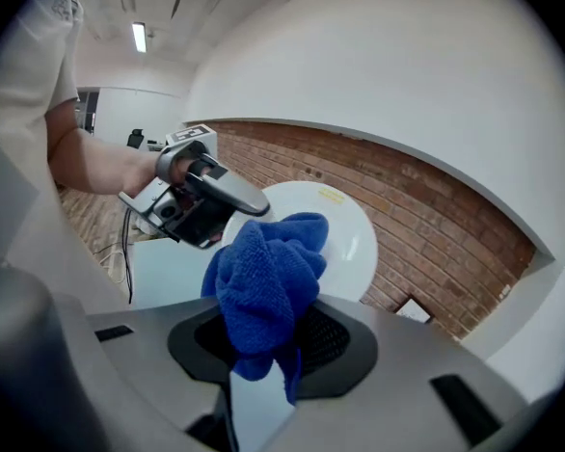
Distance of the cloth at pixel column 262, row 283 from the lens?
Approximately 7.2 cm.
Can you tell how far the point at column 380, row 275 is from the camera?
Approximately 58.2 cm.
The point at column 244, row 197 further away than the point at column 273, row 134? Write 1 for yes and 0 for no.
0
